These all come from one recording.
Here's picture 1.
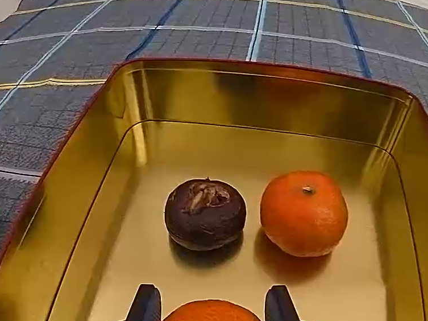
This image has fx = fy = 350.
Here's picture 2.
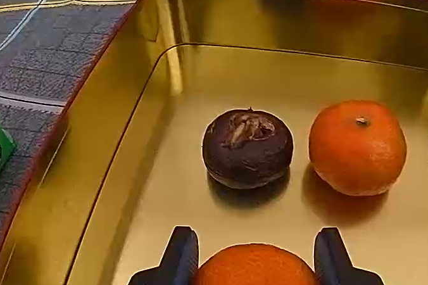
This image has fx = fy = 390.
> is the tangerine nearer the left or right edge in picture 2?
right
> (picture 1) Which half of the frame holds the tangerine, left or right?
right
